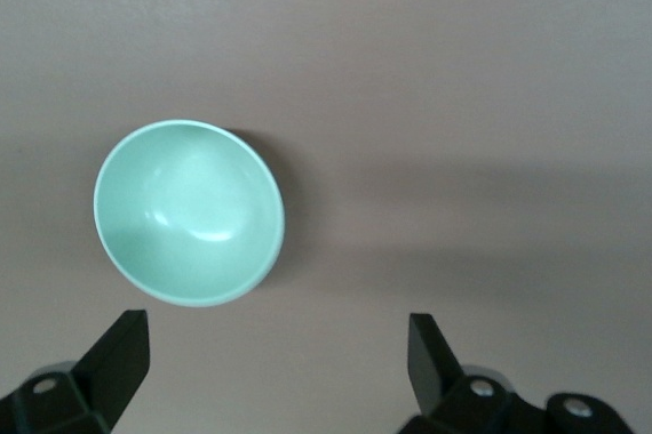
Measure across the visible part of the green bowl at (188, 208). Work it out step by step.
Real size ≈ 13.4 cm
Opposite edges: (189, 121), (189, 305)
Size in pixels = 305 - 121 = 184 px
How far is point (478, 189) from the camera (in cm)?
34.2
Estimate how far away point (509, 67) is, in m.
0.32
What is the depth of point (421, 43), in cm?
32.5
